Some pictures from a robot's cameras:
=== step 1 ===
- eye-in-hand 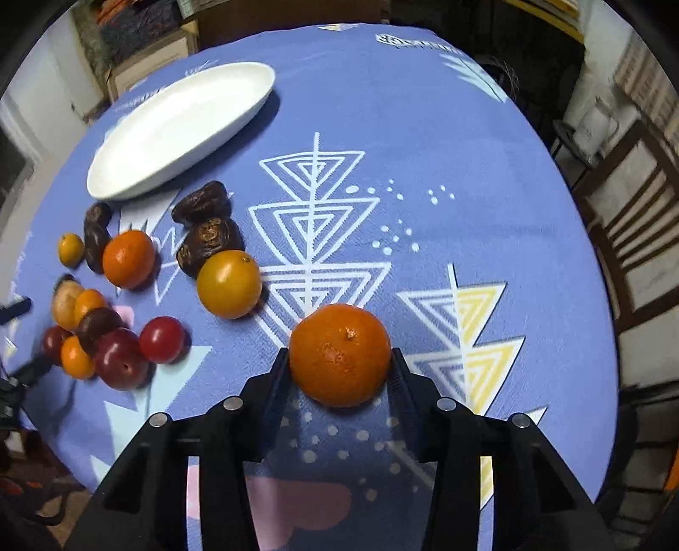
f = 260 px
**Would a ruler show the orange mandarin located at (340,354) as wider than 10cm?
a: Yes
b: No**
b: No

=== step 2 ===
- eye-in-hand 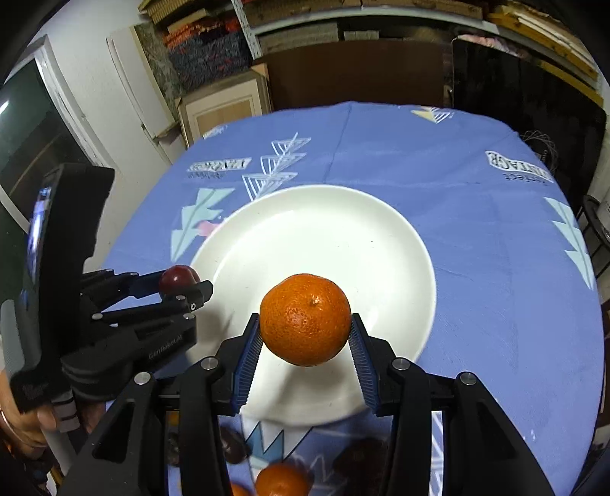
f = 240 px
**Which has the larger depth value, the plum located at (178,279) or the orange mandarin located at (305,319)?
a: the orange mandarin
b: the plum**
b: the plum

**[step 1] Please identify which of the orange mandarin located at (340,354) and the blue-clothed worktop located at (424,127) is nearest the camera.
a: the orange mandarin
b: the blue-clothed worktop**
a: the orange mandarin

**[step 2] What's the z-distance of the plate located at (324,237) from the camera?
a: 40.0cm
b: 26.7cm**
b: 26.7cm

